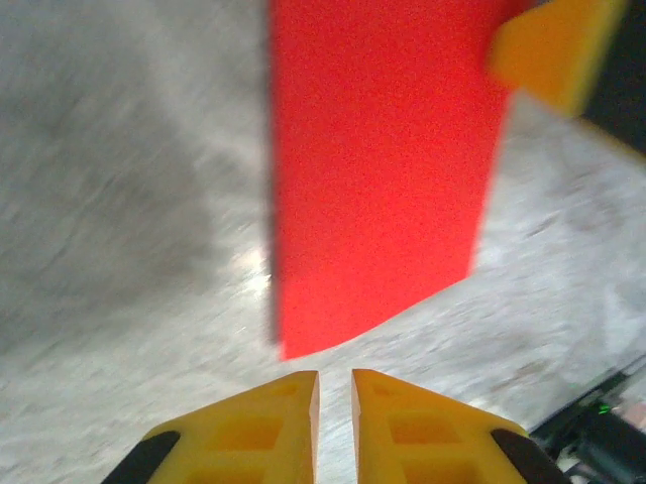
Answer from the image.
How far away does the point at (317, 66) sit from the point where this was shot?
9.8 cm.
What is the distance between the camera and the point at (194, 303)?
10.5 cm.
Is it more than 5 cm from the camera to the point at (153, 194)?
Yep.
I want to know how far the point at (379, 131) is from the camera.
11.7 cm.
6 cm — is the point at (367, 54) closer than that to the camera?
Nope.
